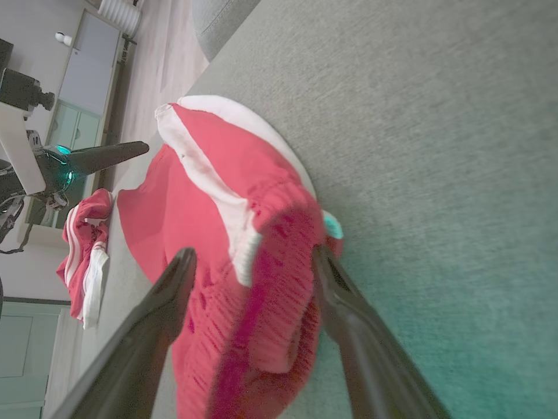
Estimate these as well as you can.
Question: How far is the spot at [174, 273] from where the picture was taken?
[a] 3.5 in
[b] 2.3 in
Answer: a

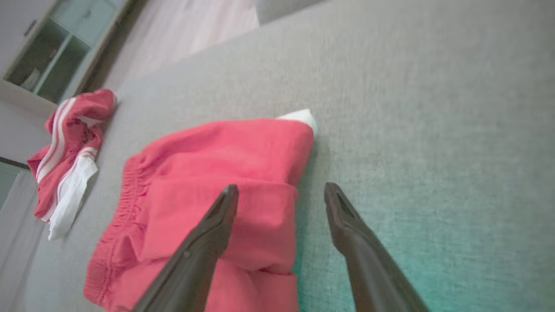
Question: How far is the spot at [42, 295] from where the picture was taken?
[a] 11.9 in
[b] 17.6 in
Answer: a

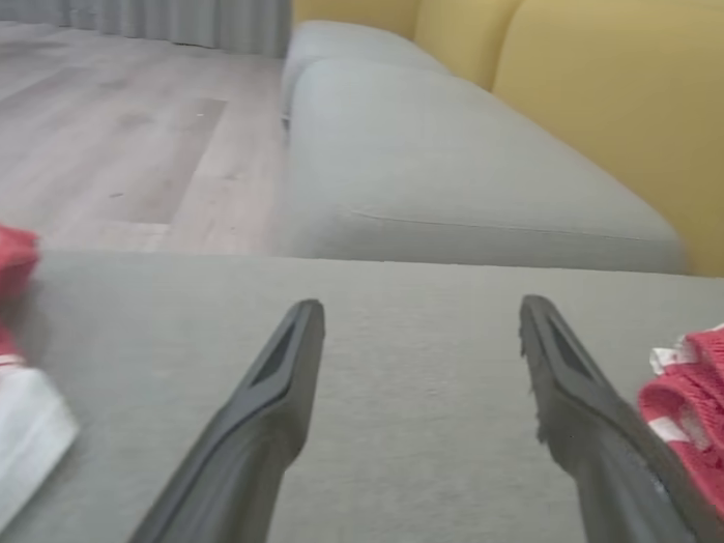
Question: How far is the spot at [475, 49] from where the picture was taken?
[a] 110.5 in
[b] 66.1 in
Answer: b

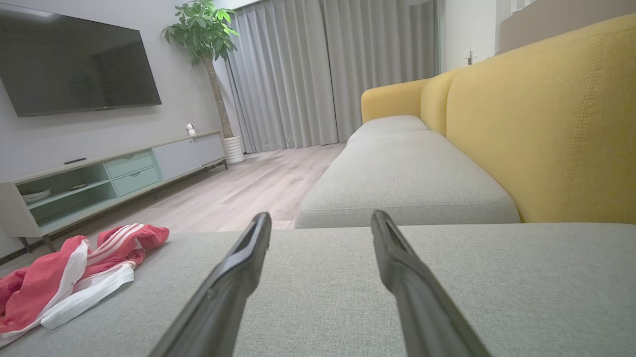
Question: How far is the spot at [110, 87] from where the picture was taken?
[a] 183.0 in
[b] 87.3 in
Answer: b

